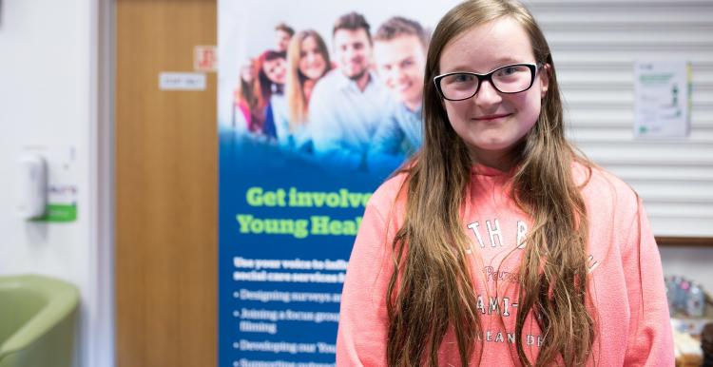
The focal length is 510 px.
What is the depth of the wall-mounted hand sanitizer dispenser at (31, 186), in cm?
279.7
